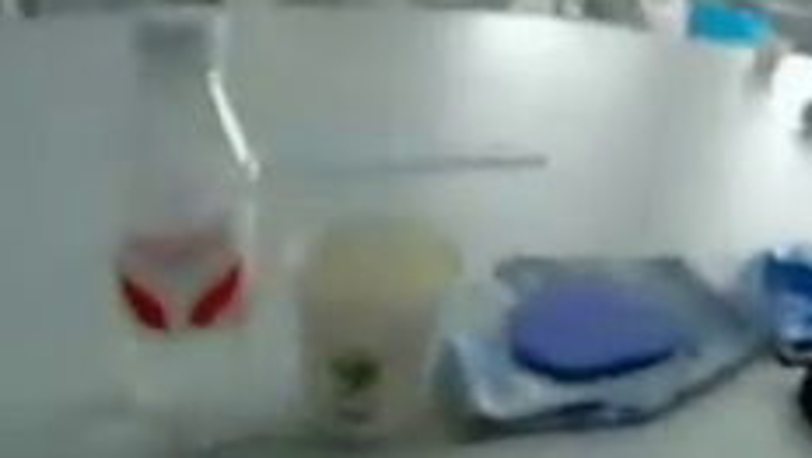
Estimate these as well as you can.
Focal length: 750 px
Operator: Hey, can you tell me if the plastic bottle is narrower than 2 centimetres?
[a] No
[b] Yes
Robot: [a] No
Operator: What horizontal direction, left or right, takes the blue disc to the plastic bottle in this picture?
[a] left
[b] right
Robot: [a] left
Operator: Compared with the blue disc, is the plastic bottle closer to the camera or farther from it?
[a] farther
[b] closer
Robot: [b] closer
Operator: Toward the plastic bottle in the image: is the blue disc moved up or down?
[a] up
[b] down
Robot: [a] up
